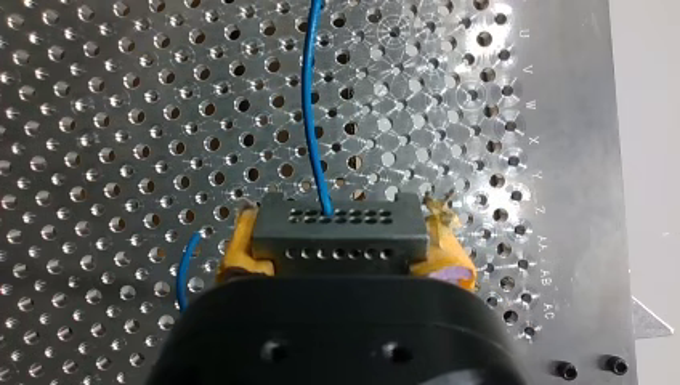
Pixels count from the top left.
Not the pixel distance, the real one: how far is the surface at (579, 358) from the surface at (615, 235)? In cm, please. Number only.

7.9

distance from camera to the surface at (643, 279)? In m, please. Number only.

0.310

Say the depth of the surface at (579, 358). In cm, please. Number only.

29.9

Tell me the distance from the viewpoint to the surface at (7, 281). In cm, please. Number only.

28.7

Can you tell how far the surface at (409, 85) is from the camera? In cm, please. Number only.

28.9

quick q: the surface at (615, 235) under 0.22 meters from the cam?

No

